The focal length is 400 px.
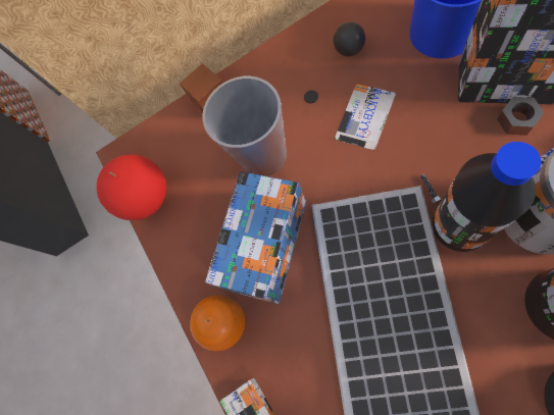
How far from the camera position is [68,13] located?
1.833 ft

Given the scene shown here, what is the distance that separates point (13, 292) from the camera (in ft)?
5.34

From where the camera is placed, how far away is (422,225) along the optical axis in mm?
449

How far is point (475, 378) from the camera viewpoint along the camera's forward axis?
40.8 cm

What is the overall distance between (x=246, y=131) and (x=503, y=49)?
0.30m

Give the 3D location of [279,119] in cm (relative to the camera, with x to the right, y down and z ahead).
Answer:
(0.2, -9.2, 42.2)

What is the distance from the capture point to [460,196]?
0.34 metres

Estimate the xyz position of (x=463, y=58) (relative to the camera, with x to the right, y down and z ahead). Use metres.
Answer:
(0.229, -0.183, 0.492)

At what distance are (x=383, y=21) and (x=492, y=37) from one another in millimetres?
202

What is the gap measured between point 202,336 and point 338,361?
14.6 cm

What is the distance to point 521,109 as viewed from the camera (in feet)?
1.58

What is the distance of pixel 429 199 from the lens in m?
0.47

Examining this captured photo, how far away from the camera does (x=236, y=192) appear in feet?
1.47

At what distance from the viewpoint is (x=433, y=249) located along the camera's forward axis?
44.2 centimetres

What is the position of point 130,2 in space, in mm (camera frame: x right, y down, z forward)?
(-214, -299, 591)

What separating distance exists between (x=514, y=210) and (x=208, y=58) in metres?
0.61
